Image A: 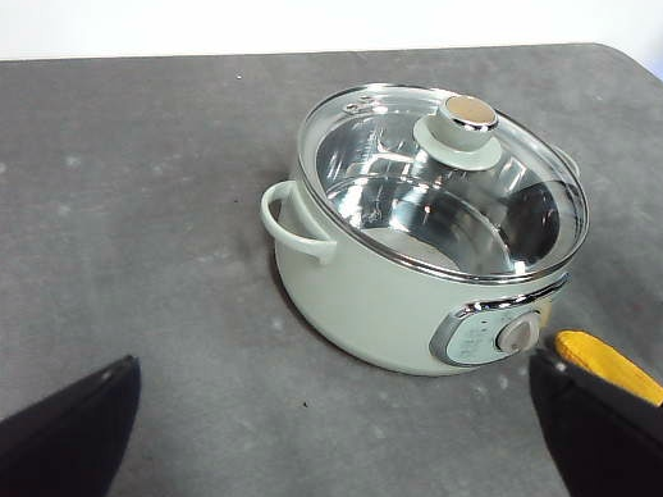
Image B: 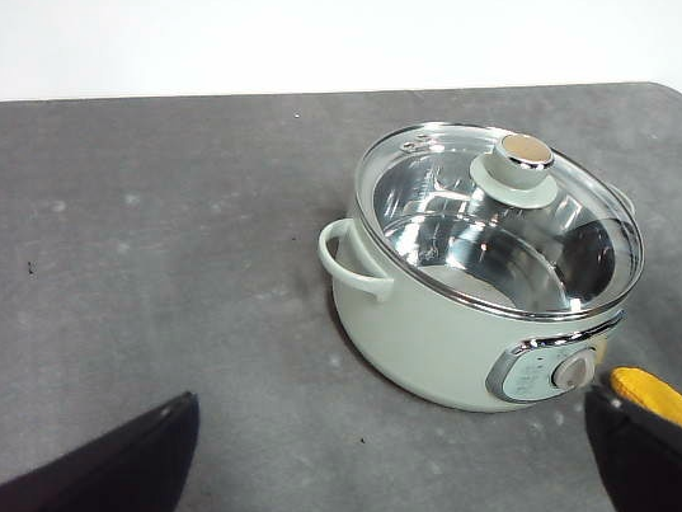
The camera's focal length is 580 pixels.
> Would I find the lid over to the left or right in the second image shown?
right
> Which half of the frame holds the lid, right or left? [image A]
right
